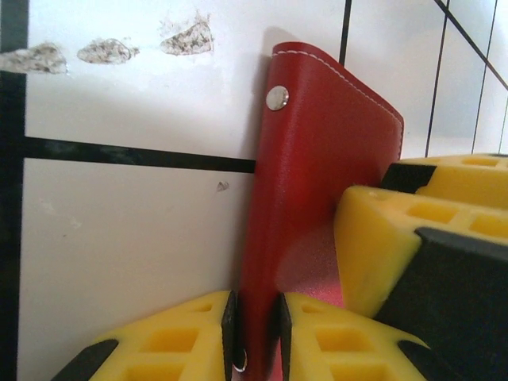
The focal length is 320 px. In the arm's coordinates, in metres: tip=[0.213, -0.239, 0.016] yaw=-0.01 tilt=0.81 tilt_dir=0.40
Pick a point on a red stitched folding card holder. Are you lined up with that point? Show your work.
Red stitched folding card holder: at (334, 139)
Going straight down, the gripper lands at: (257, 306)
Error right in the image ≈ 0.028 m
Error up in the image ≈ 0.049 m
Image right, in the arm's axes = (cos(yaw), sin(yaw)) = (cos(-0.01), sin(-0.01)) = (1.000, -0.010)
Image up, in the arm's axes = (-sin(yaw), cos(yaw)) = (0.010, 1.000)
Move = error right × image right + error up × image up = 0.028 × (1.000, -0.010) + 0.049 × (0.010, 1.000) = (0.028, 0.049) m
Goal = tip + move = (0.213, -0.239) + (0.028, 0.049) = (0.241, -0.190) m
Distance to move = √(0.028² + 0.049²) = 0.056 m
Lined up (within 0.02 m)? 0.056 ≥ 0.02, so no
